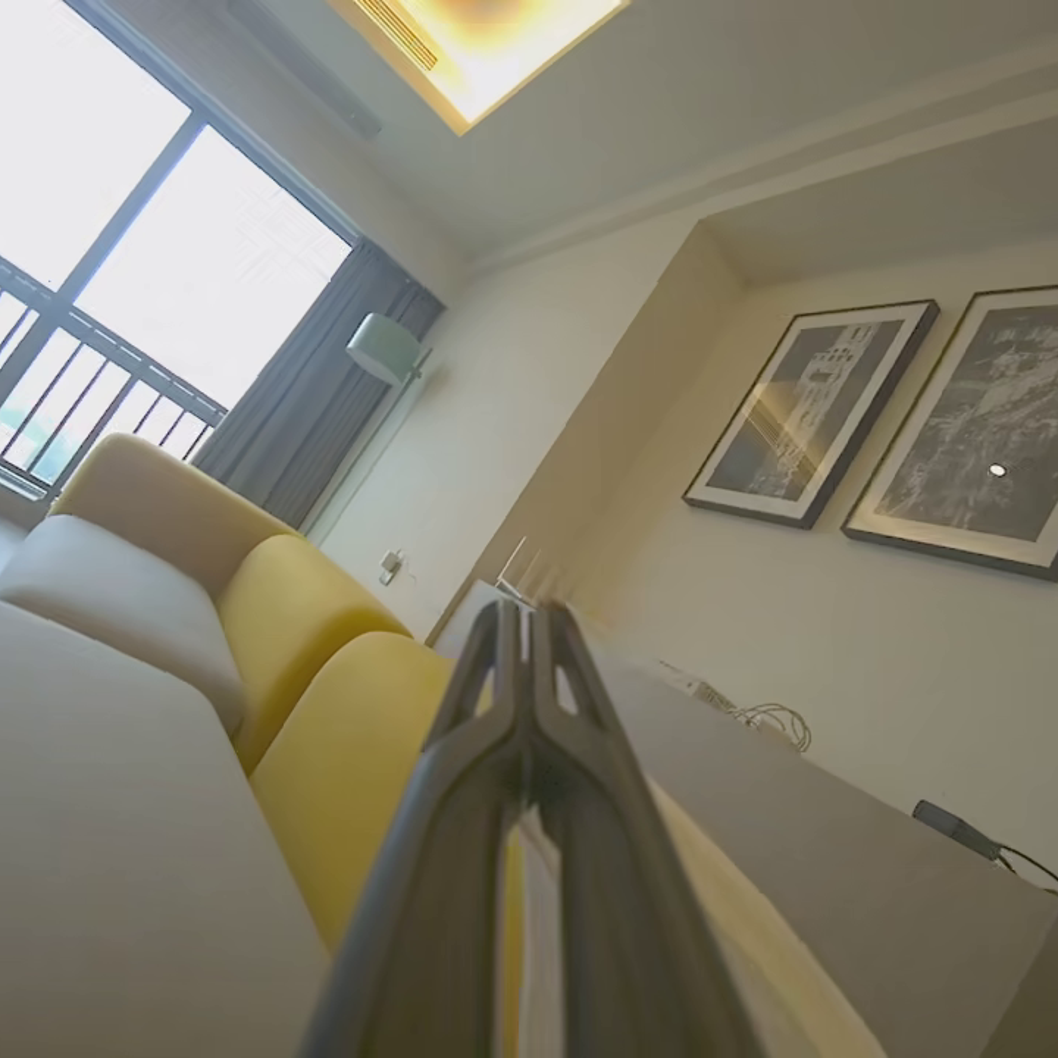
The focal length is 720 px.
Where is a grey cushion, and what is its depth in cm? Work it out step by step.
Location: (84, 578)
Opposite edges: (20, 546), (237, 669)
Size in the image = sqrt((237 - 20)^2 + (669 - 546)^2) = 249 px
Physical size ≈ 61.1 cm
Distance = focal length * physical size / size in the image = 720 * 61.1 / 249 = 176.7 cm
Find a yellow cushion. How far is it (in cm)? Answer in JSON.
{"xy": [300, 607], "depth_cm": 178.9}
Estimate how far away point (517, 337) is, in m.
2.585
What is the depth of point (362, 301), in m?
3.319
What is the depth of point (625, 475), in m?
2.055
